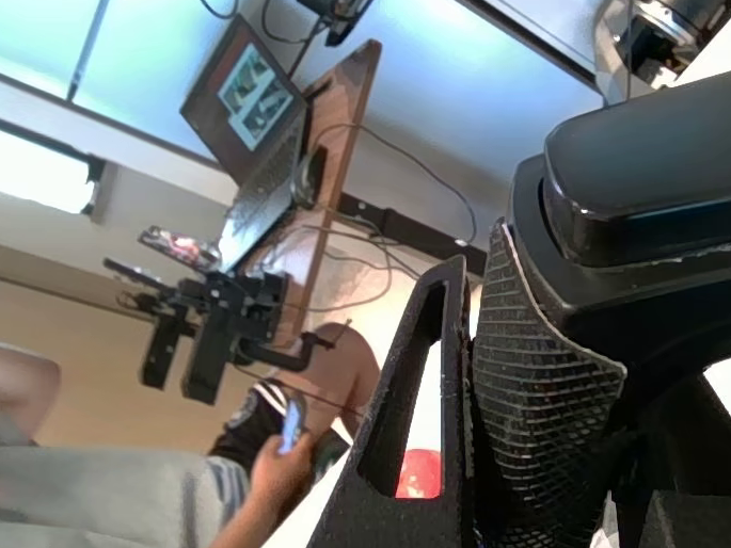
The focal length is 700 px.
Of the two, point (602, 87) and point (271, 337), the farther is point (602, 87).
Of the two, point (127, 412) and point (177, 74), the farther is point (127, 412).
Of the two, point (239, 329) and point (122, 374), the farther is point (122, 374).
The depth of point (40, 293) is 2.98 meters.
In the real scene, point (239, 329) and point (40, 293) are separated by 2.16 meters, point to point.
